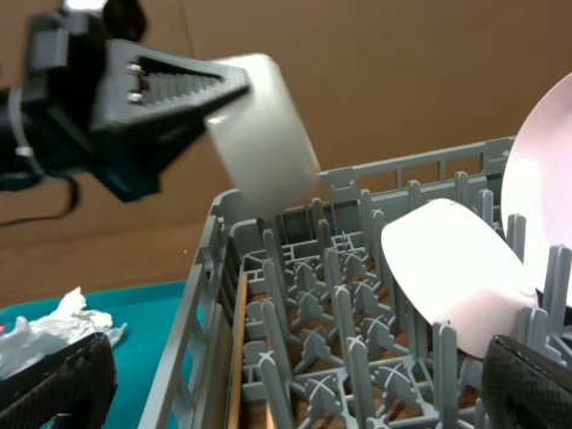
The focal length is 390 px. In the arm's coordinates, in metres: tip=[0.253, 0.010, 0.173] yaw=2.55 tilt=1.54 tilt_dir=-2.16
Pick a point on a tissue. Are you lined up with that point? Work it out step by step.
Tissue: at (39, 337)
Spot straight below the gripper: below the image
Error right in the image ~ -0.287 m
Error up in the image ~ 0.214 m
Image right, in the arm's axes = (cos(yaw), sin(yaw)) = (cos(2.55), sin(2.55)) = (-0.830, 0.558)
Image up, in the arm's axes = (-sin(yaw), cos(yaw)) = (-0.558, -0.830)
Move = error right * image right + error up * image up = -0.287 * (-0.830, 0.558) + 0.214 * (-0.558, -0.830) = (0.119, -0.338) m
New position = tip + move = (0.253, 0.010) + (0.119, -0.338) = (0.372, -0.328) m
Distance to move = sqrt(0.119**2 + (-0.338)**2) = 0.358 m
Lined up (within 0.02 m)? 0.358 >= 0.02, so no
